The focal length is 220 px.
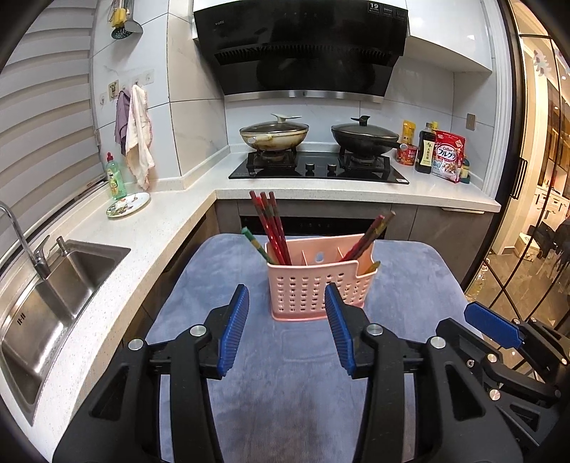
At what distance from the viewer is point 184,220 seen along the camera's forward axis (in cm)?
59.3

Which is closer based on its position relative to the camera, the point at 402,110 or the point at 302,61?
the point at 302,61

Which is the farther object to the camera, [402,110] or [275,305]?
[402,110]

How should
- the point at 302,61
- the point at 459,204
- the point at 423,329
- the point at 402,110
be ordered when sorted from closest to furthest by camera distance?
the point at 423,329 → the point at 459,204 → the point at 302,61 → the point at 402,110

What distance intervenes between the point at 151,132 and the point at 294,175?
607 millimetres

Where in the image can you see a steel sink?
[53,285]

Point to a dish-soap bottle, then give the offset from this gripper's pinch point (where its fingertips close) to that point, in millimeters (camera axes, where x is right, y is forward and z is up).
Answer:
[116, 176], offset (-752, 607, 276)

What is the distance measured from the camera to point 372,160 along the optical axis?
0.943m

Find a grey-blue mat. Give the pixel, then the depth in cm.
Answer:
(285,392), 27.0 cm

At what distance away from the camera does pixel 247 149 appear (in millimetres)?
1260

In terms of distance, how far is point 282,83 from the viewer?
0.956 m

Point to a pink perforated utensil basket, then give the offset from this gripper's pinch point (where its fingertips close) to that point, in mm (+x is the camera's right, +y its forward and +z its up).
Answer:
[317,289], offset (52, 213, -59)

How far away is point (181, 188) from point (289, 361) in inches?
29.16

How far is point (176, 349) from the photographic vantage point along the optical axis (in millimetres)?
66

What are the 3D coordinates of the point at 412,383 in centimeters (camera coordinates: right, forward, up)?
(21.1, 25.3, -25.4)

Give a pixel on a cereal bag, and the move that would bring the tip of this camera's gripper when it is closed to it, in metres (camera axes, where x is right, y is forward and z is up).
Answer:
[449,157], offset (0.840, 0.715, 0.414)

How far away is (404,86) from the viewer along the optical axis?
3.075ft

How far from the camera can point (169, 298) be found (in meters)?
0.426

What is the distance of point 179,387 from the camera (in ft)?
0.163

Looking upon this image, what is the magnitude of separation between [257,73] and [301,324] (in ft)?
3.662

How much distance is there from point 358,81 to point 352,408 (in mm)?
1256

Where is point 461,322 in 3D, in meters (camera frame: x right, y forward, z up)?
(0.380, 0.328, -0.198)
